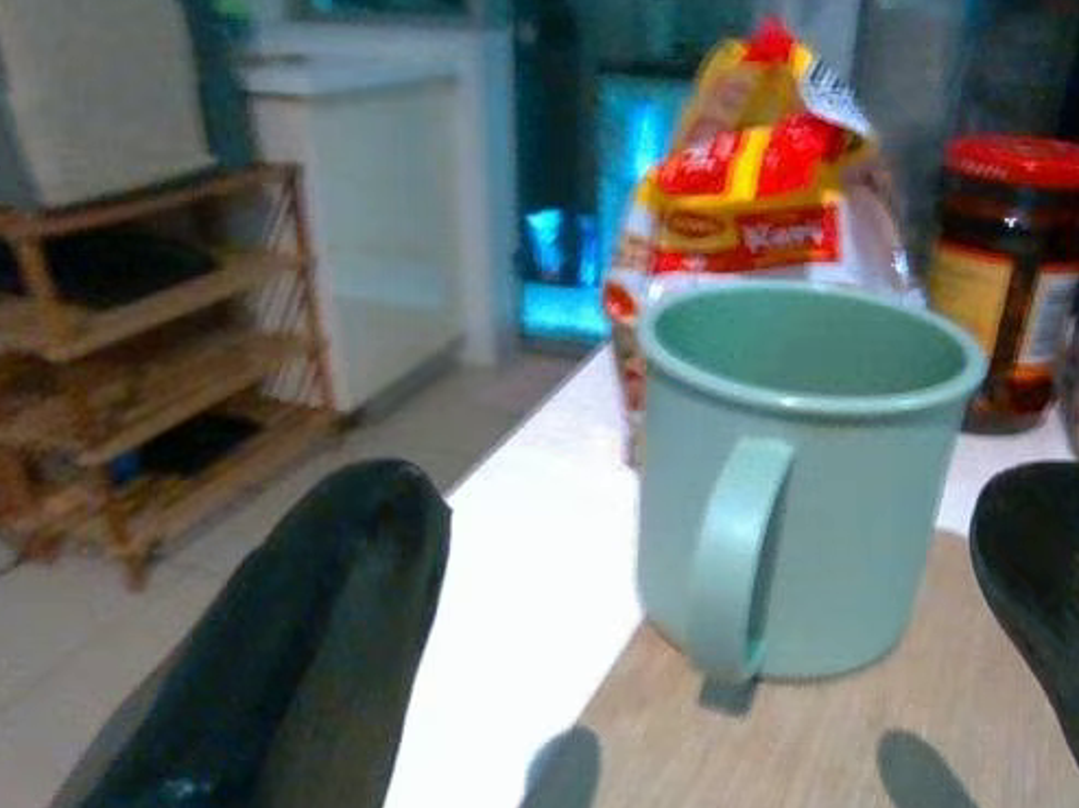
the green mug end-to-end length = 10.5 cm.
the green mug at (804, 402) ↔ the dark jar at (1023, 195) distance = 17.6 cm.
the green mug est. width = 7.1 cm.
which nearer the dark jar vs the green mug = The green mug.
